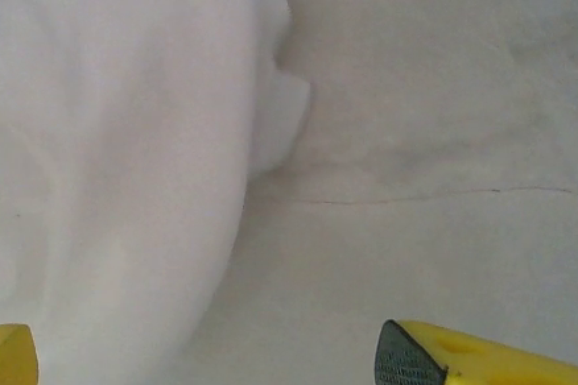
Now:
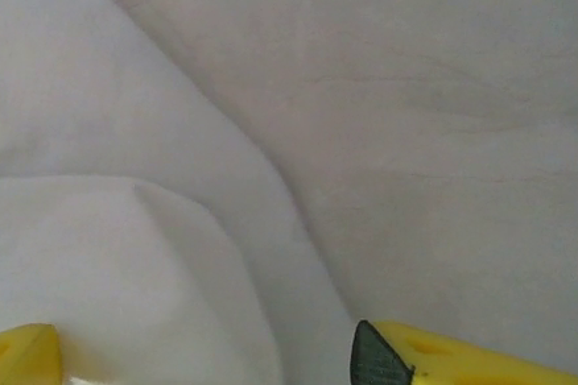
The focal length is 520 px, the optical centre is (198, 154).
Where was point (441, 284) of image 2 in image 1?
[335, 76]
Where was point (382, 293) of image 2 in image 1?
[291, 92]
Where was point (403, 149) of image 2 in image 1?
out of view
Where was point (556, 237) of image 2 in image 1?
[418, 23]
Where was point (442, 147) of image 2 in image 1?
out of view
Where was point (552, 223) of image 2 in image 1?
[414, 13]
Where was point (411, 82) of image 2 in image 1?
out of view
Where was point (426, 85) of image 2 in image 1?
out of view
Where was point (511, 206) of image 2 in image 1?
[383, 5]
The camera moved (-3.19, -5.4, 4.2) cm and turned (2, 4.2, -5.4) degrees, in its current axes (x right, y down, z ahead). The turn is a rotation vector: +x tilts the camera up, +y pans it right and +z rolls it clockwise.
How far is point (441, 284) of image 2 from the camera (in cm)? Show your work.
Match in image 1: (335, 76)
Lens distortion: small
Corrected for the turn = (335, 76) rotated by (-2, -4.2, 5.4) degrees = (300, 107)
Shift in y = 107 − 284 = -177 px
Pixels from centre = 107 − 154 = -47 px
Depth = (focal length × move down − pixels from centre × move ahead) / shift = (520 × (-5.4) − (-47) × 4.2) / (-177) = (-2808 − (-197.4)) / (-177) = -2610.6 / (-177) = 14.7 cm
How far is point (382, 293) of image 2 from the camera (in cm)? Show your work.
Match in image 1: (291, 92)
Lens distortion: small
Corrected for the turn = (291, 92) rotated by (-2, -4.2, 5.4) degrees = (256, 118)
Shift in y = 118 − 293 = -175 px
Pixels from centre = 118 − 154 = -36 px
Depth = (focal length × move down − pixels from centre × move ahead) / shift = (520 × (-5.4) − (-36) × 4.2) / (-175) = (-2808 − (-151.2)) / (-175) = -2656.8 / (-175) = 15.2 cm
